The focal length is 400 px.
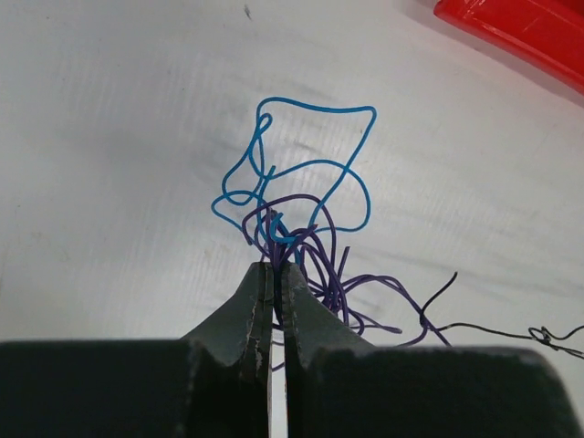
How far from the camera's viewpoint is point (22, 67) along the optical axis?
7.49 inches

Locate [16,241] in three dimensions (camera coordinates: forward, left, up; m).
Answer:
(0.212, 0.152, -0.012)

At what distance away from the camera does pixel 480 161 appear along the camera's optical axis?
253mm

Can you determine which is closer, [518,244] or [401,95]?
[401,95]

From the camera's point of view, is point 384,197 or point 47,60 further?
point 384,197

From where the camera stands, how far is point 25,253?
0.703 feet

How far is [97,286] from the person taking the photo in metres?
0.227

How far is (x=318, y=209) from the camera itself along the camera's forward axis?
0.789 ft

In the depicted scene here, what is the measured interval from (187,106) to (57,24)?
0.071 meters

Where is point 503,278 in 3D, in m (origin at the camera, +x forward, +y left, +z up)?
(0.283, -0.150, -0.043)

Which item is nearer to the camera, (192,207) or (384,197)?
(192,207)

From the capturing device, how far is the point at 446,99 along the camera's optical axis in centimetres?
23.7

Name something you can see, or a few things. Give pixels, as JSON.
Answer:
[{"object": "single black strand", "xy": [530, 333]}]

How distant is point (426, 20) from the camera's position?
8.73 inches

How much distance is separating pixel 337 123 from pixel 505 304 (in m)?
0.187

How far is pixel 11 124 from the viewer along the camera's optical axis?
0.196 metres

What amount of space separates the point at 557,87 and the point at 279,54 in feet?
0.586

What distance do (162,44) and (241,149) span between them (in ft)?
0.217
